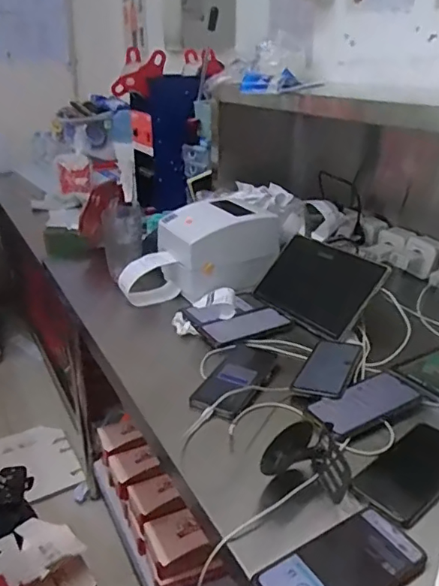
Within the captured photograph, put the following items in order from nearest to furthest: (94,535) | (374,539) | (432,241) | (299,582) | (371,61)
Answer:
(299,582)
(374,539)
(432,241)
(371,61)
(94,535)

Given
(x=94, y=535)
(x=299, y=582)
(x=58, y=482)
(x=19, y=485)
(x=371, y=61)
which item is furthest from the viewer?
(x=58, y=482)

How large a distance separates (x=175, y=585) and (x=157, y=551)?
0.338 ft

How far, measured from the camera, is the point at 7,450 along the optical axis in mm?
1990

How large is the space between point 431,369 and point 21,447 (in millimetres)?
1673

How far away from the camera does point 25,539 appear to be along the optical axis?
4.556ft

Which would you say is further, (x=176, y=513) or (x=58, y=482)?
(x=58, y=482)

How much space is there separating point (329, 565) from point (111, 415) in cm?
143.8

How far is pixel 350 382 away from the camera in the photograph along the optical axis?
0.81 metres

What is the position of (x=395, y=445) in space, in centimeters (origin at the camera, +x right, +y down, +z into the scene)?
(23.5, 20.4, 69.6)

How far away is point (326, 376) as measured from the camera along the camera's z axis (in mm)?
826

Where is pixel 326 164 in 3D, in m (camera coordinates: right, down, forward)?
(0.373, -0.445, 1.791)

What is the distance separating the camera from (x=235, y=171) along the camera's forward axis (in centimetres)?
161.1

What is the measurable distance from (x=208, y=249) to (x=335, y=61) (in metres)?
0.82

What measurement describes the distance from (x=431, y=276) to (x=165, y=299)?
0.62m

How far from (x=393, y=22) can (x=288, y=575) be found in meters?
1.30

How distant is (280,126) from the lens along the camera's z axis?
165.1 cm

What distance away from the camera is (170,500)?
1.28 metres

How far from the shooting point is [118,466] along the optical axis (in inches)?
59.32

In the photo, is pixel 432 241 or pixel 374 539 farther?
pixel 432 241

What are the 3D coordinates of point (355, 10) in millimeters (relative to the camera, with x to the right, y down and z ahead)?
(375, -781, 1419)

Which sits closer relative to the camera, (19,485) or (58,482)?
(19,485)

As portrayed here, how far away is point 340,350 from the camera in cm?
90.8
